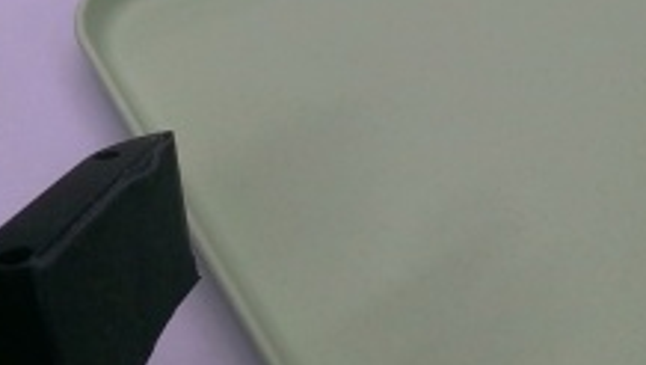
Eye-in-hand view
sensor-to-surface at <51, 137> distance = 0.215 m
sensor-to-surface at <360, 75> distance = 0.230 m
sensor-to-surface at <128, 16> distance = 0.244 m
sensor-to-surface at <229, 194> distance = 0.200 m
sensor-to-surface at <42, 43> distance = 0.238 m
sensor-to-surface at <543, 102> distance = 0.226 m
